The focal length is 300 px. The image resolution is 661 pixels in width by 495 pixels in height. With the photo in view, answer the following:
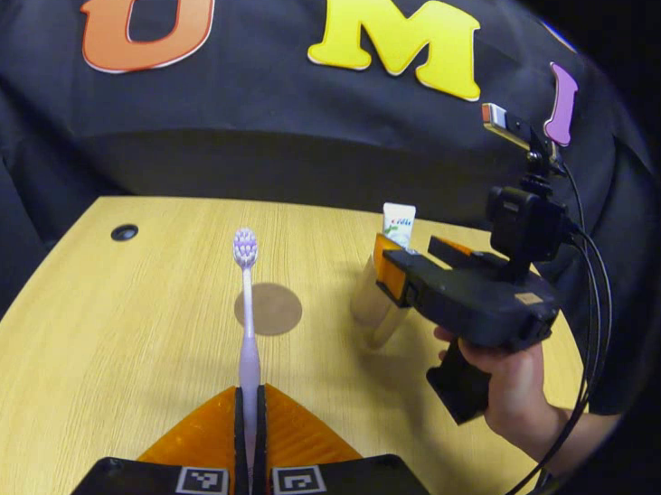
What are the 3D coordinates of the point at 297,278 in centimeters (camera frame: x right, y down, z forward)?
(-4.8, 5.2, 41.6)

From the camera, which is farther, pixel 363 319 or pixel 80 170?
pixel 80 170

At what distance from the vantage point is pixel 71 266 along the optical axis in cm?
31.8

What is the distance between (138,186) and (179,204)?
12.4cm

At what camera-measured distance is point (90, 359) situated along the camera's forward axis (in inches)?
8.65

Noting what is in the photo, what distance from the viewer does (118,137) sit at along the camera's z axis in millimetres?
421

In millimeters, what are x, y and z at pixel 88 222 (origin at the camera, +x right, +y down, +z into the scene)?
(-466, -70, 413)

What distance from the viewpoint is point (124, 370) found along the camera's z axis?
22.8cm

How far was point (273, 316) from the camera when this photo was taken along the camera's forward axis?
13.69 inches

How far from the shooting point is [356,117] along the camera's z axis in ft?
1.69

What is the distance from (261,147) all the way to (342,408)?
1.683ft

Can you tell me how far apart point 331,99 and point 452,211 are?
433 millimetres

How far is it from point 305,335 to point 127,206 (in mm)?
470

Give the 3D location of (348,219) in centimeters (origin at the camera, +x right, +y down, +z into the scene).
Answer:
(3.9, -6.4, 58.9)

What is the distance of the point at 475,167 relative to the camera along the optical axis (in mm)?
616

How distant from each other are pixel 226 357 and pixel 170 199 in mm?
420

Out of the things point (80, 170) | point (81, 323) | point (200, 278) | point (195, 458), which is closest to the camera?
point (195, 458)

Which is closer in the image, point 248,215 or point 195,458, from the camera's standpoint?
point 195,458

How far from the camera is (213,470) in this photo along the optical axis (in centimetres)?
5.5

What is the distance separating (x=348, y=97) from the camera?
0.49 metres

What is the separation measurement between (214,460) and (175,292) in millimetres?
325

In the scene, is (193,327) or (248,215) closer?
(193,327)

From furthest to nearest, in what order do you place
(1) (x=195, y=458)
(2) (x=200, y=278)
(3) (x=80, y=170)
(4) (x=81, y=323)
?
(3) (x=80, y=170)
(2) (x=200, y=278)
(4) (x=81, y=323)
(1) (x=195, y=458)
